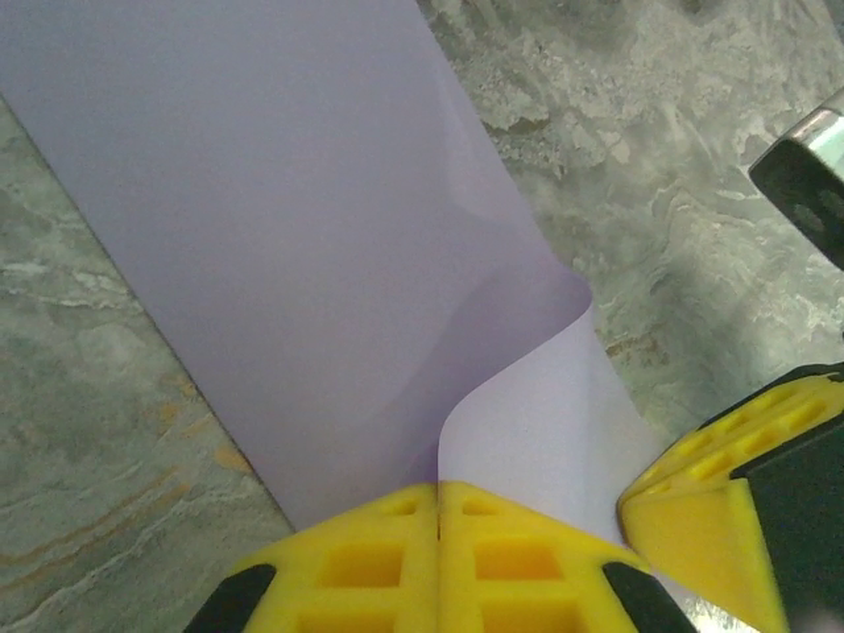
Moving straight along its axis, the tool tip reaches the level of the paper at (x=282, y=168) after 1.7 inches.
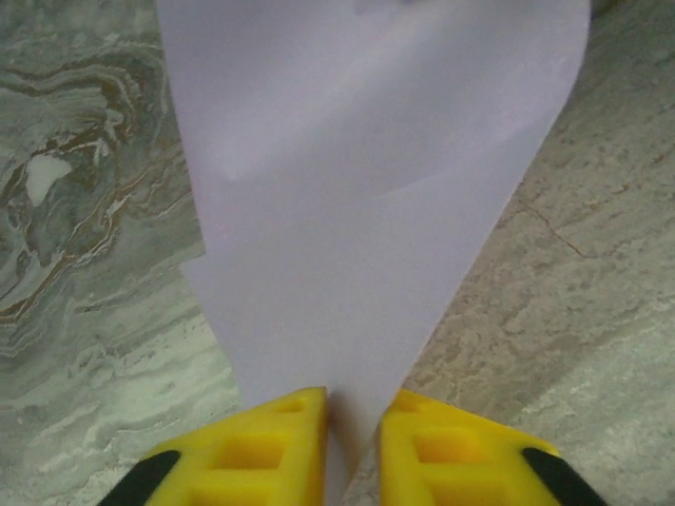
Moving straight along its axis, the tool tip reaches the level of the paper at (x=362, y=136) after 2.3 inches.
